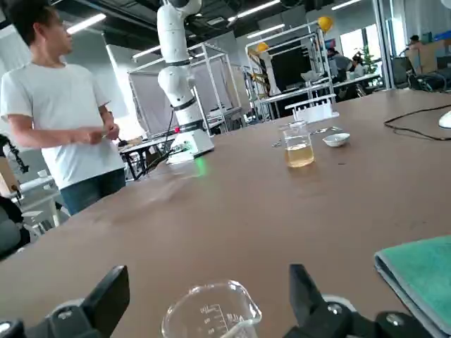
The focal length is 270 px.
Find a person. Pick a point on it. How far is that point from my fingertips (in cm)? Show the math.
Where the fingertips would meet: at (211, 265), depth: about 15.6 cm
Person: at (60, 113), depth: about 125.5 cm
Ahead = object depth - fingertip depth = 125.5 - 15.6 = 109.9 cm
Right of the fingertips: about -76.1 cm
Down from the fingertips: about -32.0 cm
Straight-line distance = sqrt(ahead^2 + right^2 + down^2) = sqrt(109.9^2 + (-76.1)^2 + (-32.0)^2) = 137.5 cm
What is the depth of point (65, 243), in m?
0.592
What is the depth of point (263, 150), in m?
0.962
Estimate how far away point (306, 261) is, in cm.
31.0
